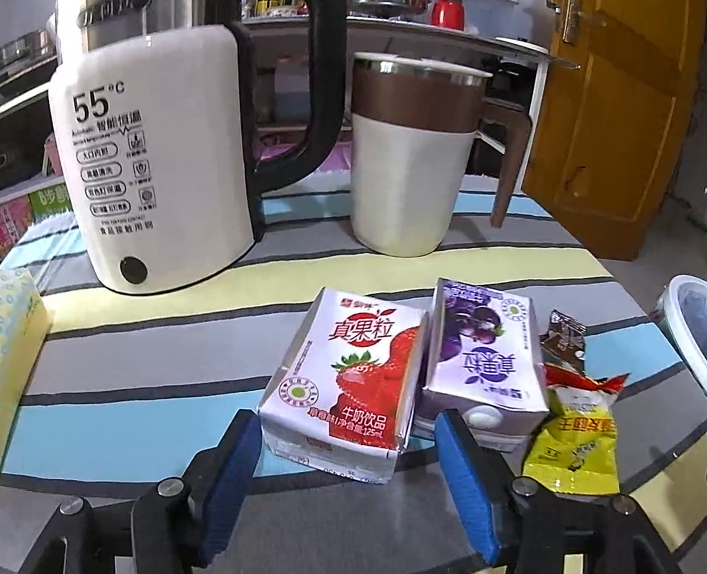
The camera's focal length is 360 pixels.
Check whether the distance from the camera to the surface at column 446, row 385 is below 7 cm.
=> no
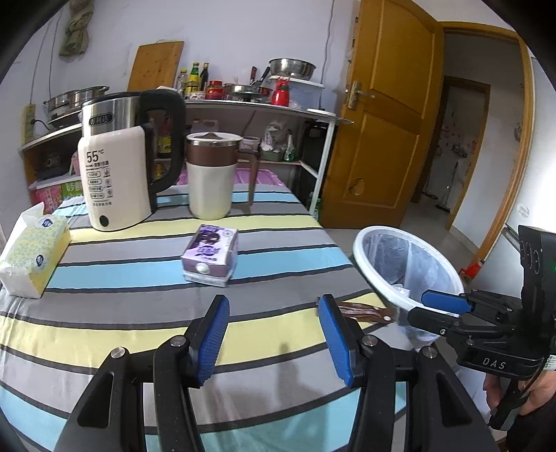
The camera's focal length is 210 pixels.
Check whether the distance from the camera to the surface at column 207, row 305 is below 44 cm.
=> yes
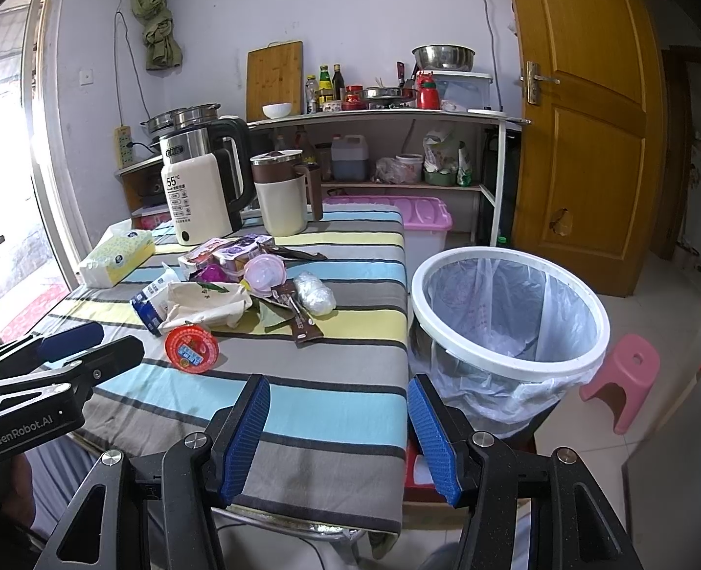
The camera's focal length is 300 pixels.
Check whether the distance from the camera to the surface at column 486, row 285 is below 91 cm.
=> yes
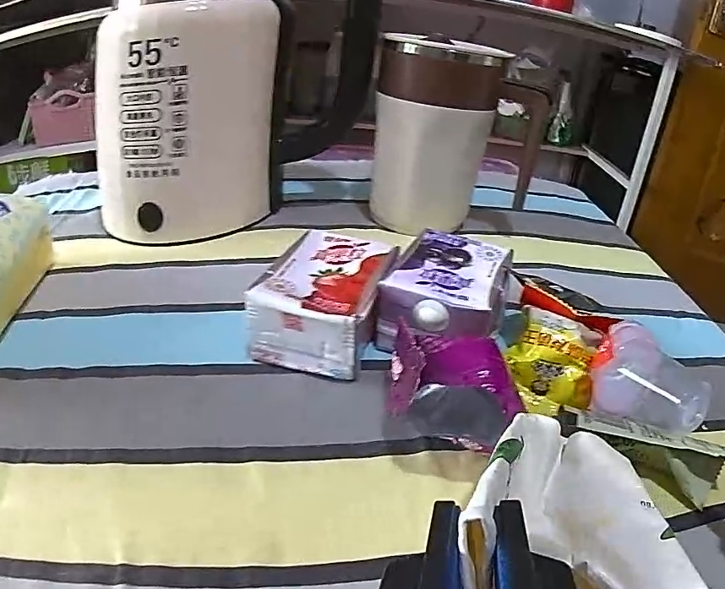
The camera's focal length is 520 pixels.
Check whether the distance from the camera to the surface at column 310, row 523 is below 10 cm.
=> no
